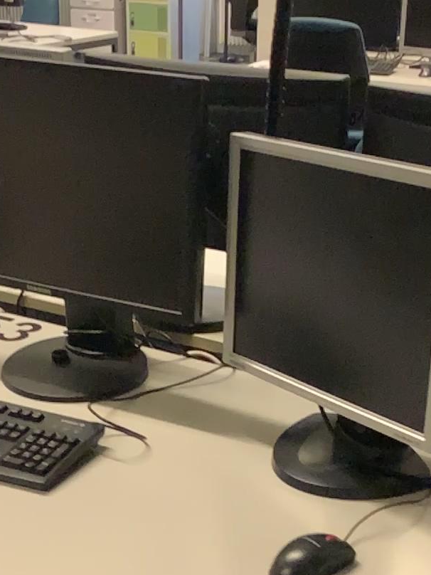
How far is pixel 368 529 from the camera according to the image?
4.76 ft

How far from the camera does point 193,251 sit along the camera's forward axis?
5.55ft

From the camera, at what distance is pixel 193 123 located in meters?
1.66

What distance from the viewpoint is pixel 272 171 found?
155 centimetres

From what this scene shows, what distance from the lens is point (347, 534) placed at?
1.43 metres

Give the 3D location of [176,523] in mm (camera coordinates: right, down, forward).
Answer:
(-50, 303, 1442)

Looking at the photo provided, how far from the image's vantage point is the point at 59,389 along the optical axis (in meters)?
1.83

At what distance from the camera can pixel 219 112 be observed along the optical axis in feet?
5.73

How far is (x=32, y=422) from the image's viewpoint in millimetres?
1688

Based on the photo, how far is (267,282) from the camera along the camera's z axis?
5.28 ft
